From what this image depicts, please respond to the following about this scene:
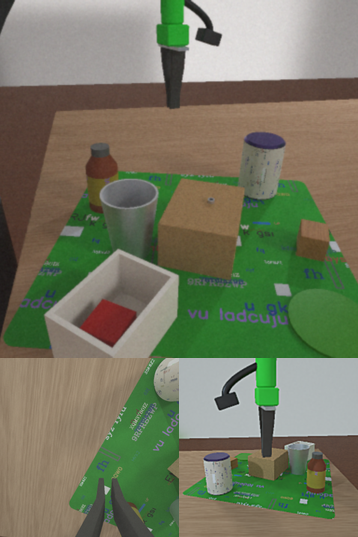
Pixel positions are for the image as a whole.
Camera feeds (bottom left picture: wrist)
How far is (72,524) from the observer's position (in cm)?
31.7

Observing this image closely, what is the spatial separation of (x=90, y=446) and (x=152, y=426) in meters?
0.127

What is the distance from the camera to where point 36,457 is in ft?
0.882

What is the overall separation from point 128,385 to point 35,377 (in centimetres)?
16.1

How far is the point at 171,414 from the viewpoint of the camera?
0.239m

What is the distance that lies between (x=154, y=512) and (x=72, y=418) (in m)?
0.290

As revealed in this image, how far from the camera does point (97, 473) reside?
0.277 meters

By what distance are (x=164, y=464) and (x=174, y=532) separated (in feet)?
0.648

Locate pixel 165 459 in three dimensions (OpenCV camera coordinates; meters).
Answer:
(0.159, 0.026, 0.266)

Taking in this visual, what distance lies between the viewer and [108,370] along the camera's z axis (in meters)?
0.222

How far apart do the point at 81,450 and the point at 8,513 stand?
0.738ft

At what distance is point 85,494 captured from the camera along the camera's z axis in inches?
11.47

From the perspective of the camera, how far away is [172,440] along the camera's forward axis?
0.254m

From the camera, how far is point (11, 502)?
300mm

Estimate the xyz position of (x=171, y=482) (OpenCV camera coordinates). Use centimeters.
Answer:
(18.5, 7.9, 28.1)

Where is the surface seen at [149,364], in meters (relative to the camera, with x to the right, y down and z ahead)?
(0.103, -0.142, 0.217)

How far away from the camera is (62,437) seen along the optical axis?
25.6 cm

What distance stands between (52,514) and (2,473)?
13.9cm
